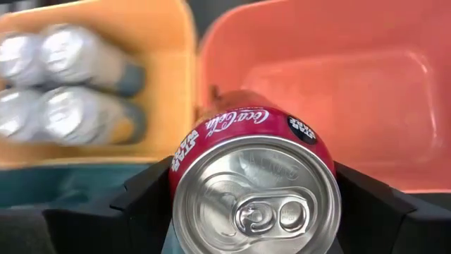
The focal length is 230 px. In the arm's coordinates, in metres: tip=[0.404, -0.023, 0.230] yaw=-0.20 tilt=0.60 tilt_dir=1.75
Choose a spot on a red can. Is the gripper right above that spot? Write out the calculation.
Red can: at (254, 184)
Going straight down, the gripper lands at: (248, 169)
Offset right in the image ~ 0.006 m
Offset up in the image ~ -0.007 m
Image right, in the arm's axes = (cos(yaw), sin(yaw)) = (cos(-0.20), sin(-0.20)) = (0.980, -0.199)
Image up, in the arm's axes = (-sin(yaw), cos(yaw)) = (0.199, 0.980)
Move = offset right * image right + offset up * image up = 0.006 * (0.980, -0.199) + (-0.007) * (0.199, 0.980) = (0.004, -0.008) m
Target = tip + move = (0.404, -0.023) + (0.004, -0.008) = (0.408, -0.031) m
Distance to move = sqrt(0.004**2 + (-0.008)**2) = 0.009 m
Lined up (within 0.02 m)? 0.009 < 0.02, so yes
